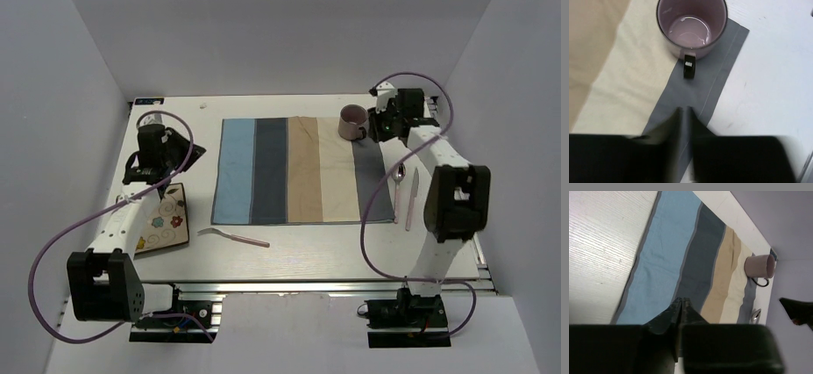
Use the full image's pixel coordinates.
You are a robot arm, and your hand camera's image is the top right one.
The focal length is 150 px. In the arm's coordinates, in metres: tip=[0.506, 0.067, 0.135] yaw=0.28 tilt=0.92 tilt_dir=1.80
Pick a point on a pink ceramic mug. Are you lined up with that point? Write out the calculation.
Pink ceramic mug: at (691, 34)
Going straight down, the gripper lands at: (683, 105)
Gap right in the image ≈ 0.013 m
Gap up in the image ≈ 0.124 m
Image right, in the arm's axes = (cos(yaw), sin(yaw)) = (cos(0.28), sin(0.28)) = (0.961, 0.276)
Image up, in the arm's axes = (-sin(yaw), cos(yaw)) = (-0.276, 0.961)
Move = gap right × image right + gap up × image up = 0.013 × (0.961, 0.276) + 0.124 × (-0.276, 0.961) = (-0.022, 0.123) m
Target = tip + move = (0.506, 0.067) + (-0.022, 0.123) = (0.484, 0.190) m
Length of the move = √((-0.022)² + 0.123²) = 0.125 m
Lined up (within 0.02 m)? 0.125 ≥ 0.02, so no
